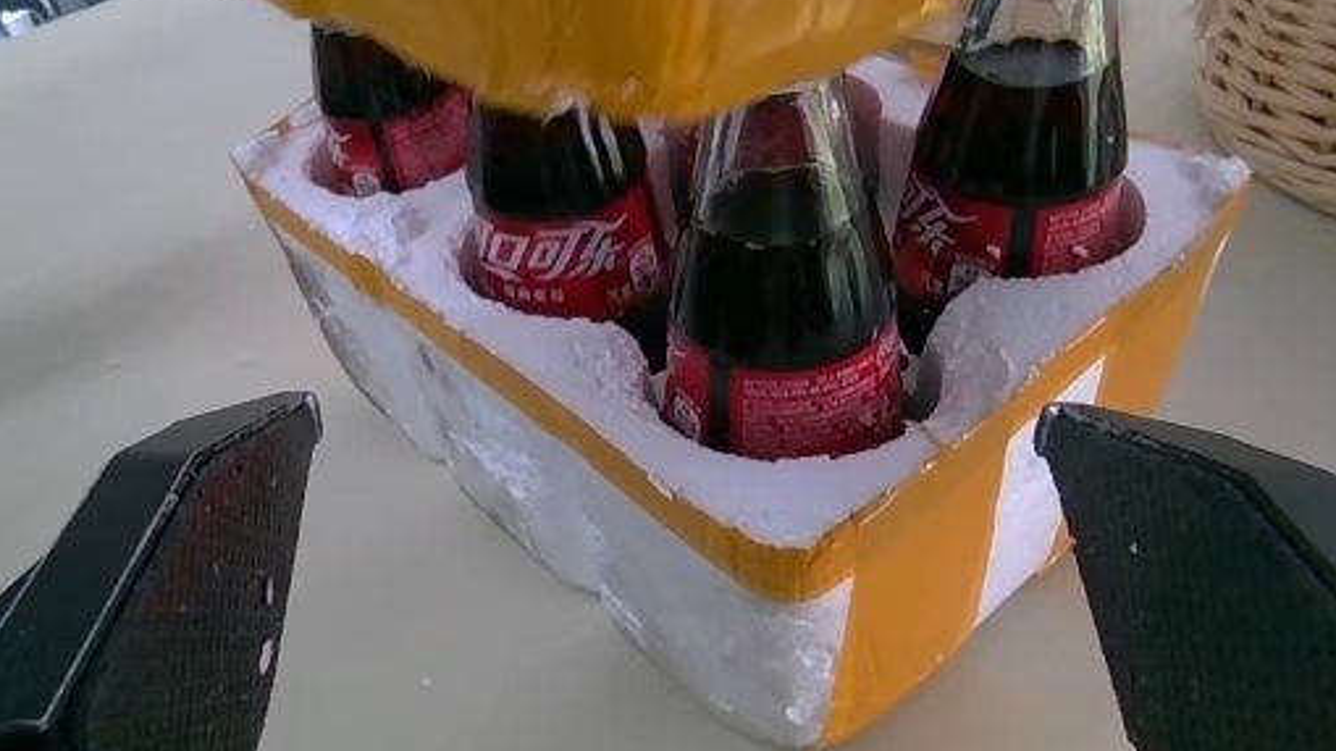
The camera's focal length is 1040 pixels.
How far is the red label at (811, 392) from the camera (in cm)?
21.3
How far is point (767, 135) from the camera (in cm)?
18.8
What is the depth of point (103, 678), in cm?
6.1
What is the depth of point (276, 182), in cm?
32.7
